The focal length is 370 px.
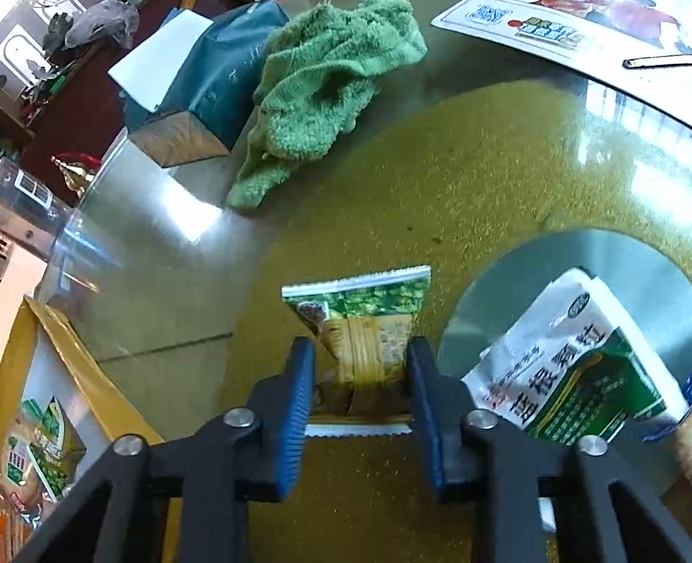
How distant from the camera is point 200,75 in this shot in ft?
0.703

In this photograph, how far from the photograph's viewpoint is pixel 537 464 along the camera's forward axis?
0.067m

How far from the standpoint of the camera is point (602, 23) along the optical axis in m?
0.162

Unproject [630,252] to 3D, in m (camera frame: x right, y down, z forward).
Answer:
(0.116, -0.010, 0.120)

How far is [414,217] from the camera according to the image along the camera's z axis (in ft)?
0.558

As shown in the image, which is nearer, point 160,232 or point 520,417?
point 520,417

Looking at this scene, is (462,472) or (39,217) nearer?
(462,472)

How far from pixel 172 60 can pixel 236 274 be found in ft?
0.555

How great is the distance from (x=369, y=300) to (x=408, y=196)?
2.97 inches

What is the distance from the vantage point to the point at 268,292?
189 mm

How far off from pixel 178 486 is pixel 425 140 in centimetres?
18.5

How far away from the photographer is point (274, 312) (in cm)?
18.3

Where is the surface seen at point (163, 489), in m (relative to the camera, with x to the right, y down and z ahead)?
(-0.039, 0.046, 0.065)

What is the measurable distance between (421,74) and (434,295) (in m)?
0.145

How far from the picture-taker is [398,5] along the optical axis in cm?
22.0

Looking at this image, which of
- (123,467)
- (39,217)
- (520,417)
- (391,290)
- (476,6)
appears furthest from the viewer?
(39,217)

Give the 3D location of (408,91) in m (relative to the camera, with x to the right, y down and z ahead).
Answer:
(0.038, -0.114, 0.203)

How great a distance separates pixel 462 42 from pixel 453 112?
0.232ft

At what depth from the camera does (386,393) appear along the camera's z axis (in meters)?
0.112

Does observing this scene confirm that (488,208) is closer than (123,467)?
No

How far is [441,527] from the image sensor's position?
116 mm

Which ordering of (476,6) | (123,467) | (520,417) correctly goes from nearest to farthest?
(123,467) → (520,417) → (476,6)

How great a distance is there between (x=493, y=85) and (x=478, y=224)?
0.094 metres
